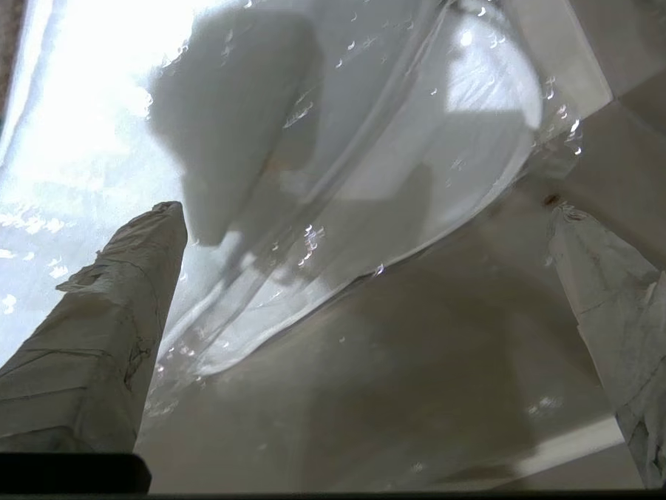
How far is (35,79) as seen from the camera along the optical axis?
17.7cm

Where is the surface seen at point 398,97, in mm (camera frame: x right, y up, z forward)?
(30, 70, 219)

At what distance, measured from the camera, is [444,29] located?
0.209 meters

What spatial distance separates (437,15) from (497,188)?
0.083 metres

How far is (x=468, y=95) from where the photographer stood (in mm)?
220

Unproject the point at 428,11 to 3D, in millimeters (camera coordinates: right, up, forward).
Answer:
(41, 102, 203)

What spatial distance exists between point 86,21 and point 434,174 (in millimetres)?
160

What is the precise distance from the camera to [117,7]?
0.557 ft

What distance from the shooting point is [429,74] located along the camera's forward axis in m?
0.218

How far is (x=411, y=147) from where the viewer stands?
0.231m

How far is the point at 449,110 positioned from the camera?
224 millimetres

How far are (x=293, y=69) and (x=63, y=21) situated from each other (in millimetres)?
86

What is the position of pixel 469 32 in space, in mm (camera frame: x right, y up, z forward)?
(60, 96, 208)

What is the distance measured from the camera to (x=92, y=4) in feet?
0.549

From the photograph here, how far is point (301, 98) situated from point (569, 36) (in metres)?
0.124

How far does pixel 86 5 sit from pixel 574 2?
0.650 ft

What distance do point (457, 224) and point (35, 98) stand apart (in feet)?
0.626

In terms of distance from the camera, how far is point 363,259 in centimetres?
25.0
